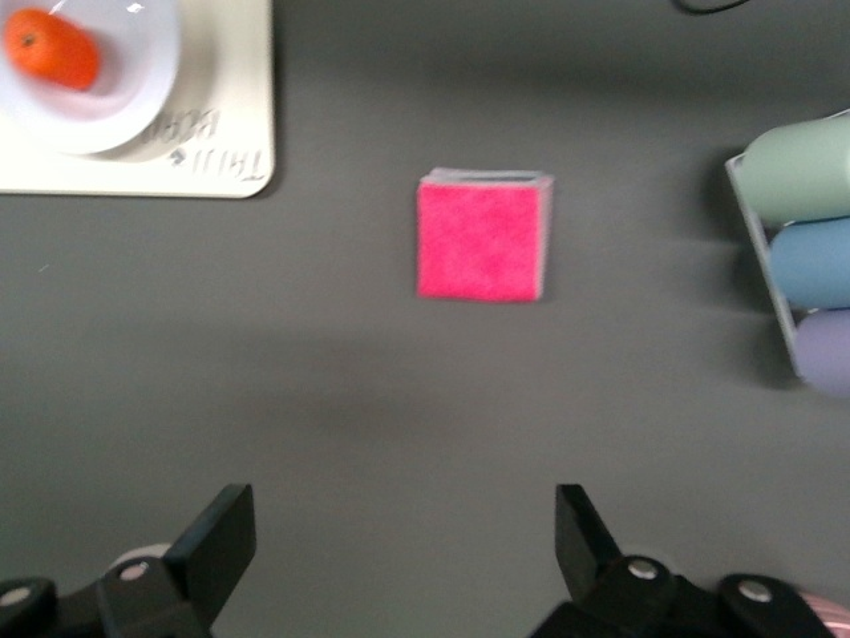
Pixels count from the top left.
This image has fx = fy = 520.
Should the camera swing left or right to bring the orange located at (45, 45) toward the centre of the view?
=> left
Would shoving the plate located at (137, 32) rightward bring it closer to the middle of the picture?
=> yes
